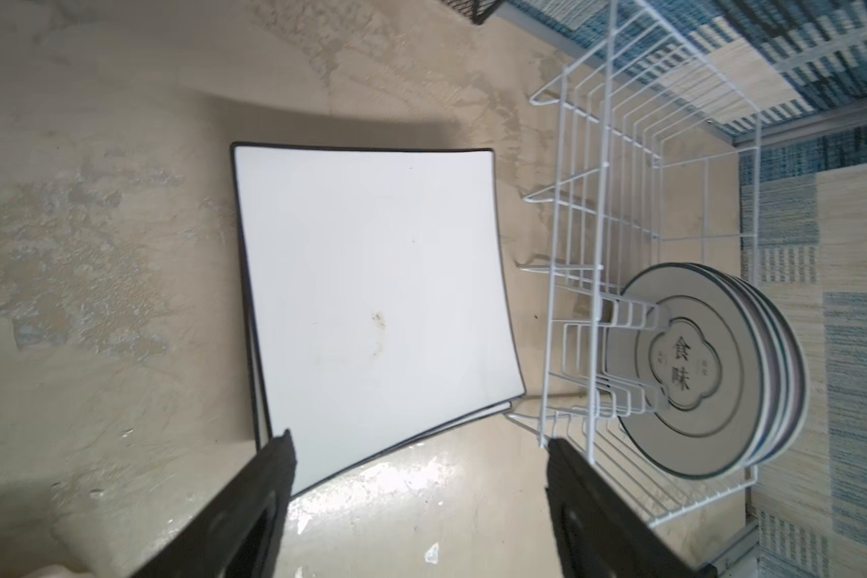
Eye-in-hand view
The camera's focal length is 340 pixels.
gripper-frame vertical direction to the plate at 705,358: down
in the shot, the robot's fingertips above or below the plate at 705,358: below
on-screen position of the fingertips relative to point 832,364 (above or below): below
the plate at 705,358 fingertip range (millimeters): 370
